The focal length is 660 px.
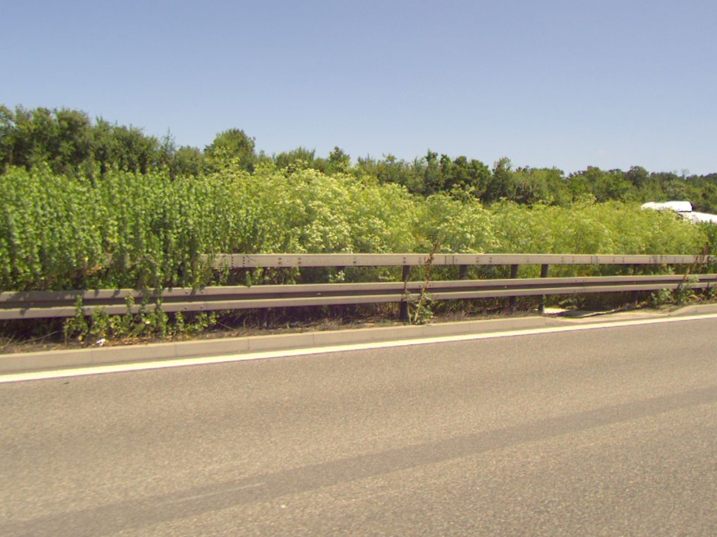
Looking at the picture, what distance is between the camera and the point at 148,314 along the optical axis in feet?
26.1

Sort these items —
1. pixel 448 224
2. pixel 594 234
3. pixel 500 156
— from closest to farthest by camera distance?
pixel 448 224
pixel 594 234
pixel 500 156

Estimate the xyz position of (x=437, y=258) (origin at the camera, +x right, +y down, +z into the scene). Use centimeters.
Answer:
(135, -18, 1137)

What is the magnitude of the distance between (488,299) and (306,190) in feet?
16.8

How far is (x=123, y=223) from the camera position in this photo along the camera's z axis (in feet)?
26.0

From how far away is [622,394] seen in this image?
21.7 ft

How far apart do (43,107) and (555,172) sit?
38288 millimetres

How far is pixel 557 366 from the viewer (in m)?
7.93

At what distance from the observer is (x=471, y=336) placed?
9.90m

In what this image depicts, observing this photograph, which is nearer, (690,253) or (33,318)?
(33,318)

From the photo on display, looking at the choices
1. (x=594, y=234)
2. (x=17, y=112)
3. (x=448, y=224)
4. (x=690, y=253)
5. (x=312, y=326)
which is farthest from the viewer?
(x=17, y=112)

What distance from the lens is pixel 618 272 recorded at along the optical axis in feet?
46.4

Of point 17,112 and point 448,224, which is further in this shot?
point 17,112

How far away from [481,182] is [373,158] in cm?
969

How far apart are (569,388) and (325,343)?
10.9 feet

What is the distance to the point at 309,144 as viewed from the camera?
1583 inches

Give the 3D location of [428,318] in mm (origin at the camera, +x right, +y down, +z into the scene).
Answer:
(1114, 759, 10741)

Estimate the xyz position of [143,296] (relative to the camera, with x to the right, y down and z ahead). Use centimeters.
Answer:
(-263, 33, 789)

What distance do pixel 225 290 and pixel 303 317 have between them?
161 centimetres

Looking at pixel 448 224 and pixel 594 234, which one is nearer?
pixel 448 224

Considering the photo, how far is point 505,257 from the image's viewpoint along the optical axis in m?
12.4

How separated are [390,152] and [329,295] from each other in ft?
116

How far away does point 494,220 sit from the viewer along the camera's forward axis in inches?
513
